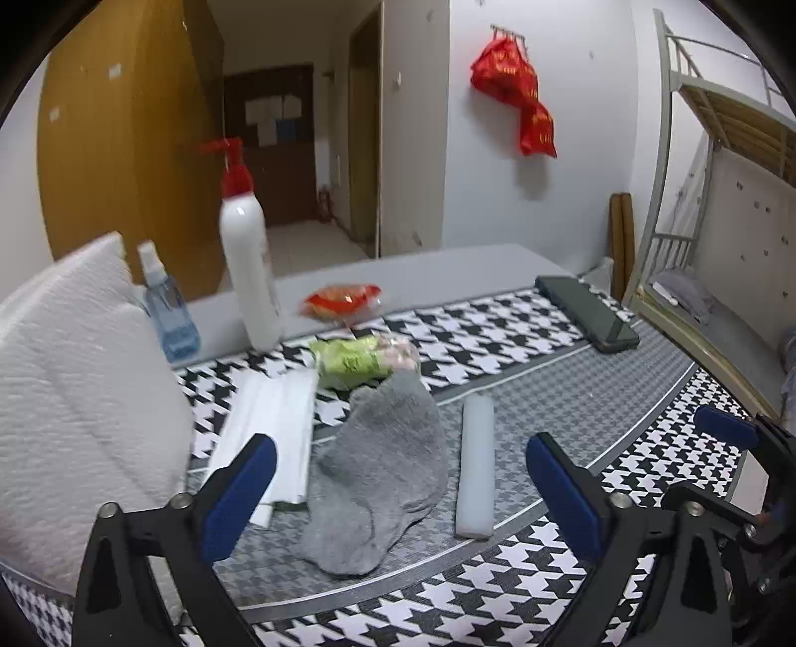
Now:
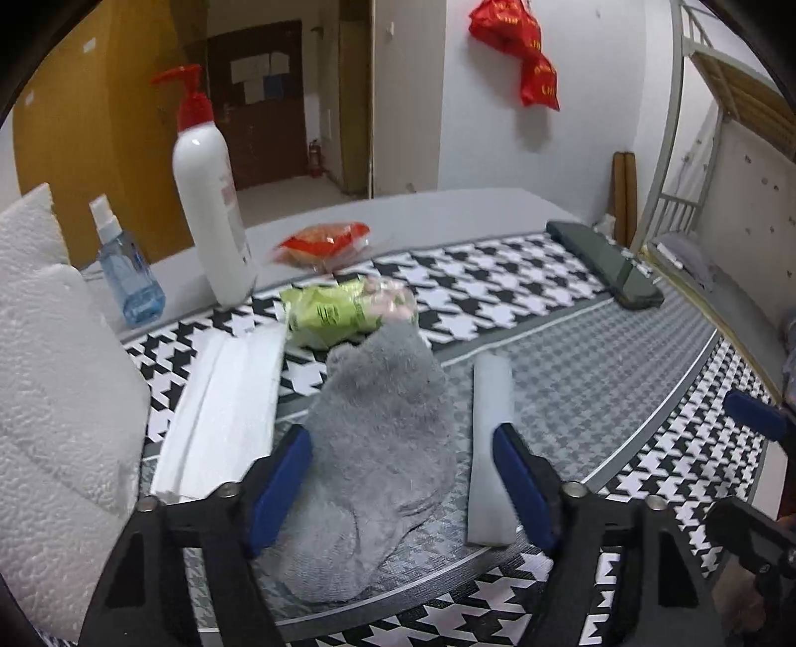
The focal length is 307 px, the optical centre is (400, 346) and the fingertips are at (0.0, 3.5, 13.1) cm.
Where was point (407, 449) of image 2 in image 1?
[411, 463]
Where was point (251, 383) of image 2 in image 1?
[289, 415]
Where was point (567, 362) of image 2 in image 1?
[543, 400]
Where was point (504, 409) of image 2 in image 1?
[487, 437]
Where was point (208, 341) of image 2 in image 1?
[247, 380]
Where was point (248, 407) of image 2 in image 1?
[288, 433]
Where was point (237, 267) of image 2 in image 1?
[270, 319]
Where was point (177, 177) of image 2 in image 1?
[224, 241]
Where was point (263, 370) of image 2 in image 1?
[298, 405]
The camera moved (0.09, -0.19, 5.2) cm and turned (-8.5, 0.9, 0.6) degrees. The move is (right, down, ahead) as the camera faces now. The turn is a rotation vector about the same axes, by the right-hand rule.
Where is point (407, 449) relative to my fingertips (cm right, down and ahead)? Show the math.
Same point in image 1: (411, 463)
Lens distortion: too large to triangulate
Depth ~ 12.8 cm
Right of the camera ~ 0.3 cm
Down from the camera ~ 4.5 cm
Offset = (right, down, depth) - fingertips = (0.3, 4.5, 12.8) - (0.0, 3.5, 13.1) = (0.3, 1.0, -0.3) cm
Is that point where the fingertips would close? yes
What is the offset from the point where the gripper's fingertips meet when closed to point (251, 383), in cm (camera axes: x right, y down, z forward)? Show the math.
Same point in image 1: (289, 415)
Lens distortion: too large to triangulate
Depth ~ 15.7 cm
Right of the camera ~ -8.3 cm
Down from the camera ~ 2.1 cm
Offset = (right, down, depth) - fingertips = (-8.3, 2.1, 15.7) - (0.0, 3.5, 13.1) = (-8.3, -1.4, 2.6) cm
Is that point where the fingertips would close? no
